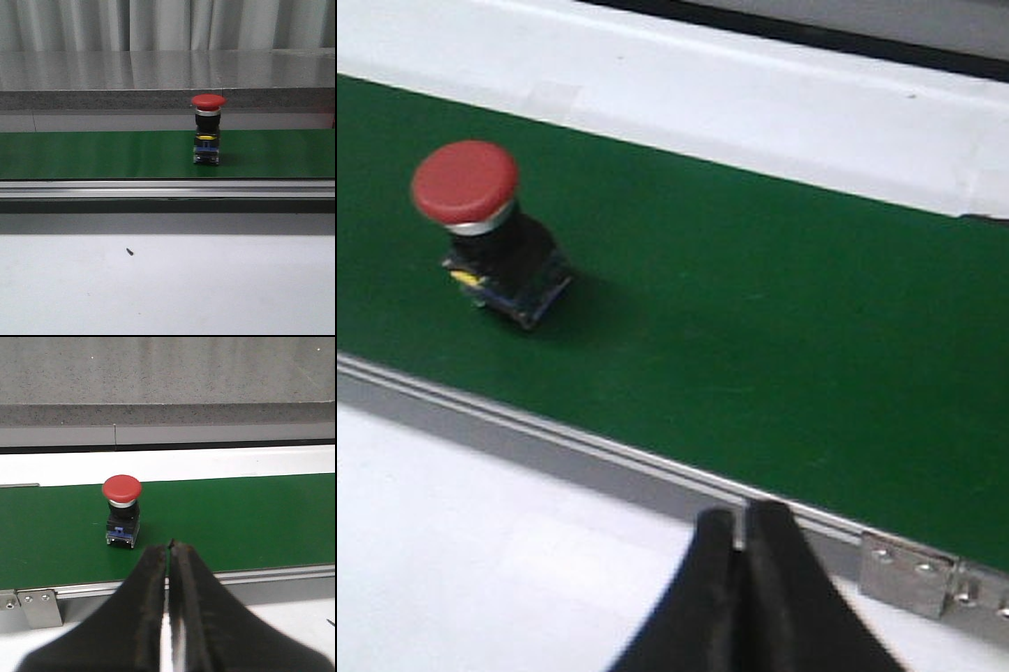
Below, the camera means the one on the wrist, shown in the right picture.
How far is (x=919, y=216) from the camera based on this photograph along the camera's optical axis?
0.38 m

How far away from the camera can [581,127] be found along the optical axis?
535mm

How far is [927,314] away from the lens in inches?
13.75

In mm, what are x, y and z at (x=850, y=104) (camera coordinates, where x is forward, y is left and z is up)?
(513, -105, 137)

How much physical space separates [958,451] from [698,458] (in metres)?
0.10

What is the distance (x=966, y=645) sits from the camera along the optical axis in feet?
1.14

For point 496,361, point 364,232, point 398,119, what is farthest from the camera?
point 398,119

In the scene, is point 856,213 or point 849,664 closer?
point 849,664

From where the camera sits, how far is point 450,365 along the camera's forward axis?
371 mm

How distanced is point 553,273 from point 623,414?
0.215 ft

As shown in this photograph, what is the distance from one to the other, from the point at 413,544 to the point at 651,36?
346 mm

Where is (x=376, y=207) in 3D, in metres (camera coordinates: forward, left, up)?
(0.427, 0.139, 0.060)

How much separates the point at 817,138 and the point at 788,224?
0.454ft

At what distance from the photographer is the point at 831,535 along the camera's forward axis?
321mm

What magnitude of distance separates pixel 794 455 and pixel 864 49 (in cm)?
31.3

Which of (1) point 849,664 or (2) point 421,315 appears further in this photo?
(2) point 421,315

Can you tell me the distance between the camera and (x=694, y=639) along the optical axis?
80 millimetres

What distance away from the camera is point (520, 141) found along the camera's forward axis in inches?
17.15

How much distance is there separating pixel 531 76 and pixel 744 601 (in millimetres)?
523

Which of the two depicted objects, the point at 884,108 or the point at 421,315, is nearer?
the point at 421,315

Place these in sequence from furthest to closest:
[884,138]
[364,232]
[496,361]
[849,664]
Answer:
[884,138]
[364,232]
[496,361]
[849,664]

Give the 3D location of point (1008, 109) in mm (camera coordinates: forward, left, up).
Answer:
(492, -191, 129)

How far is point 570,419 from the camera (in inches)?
13.72
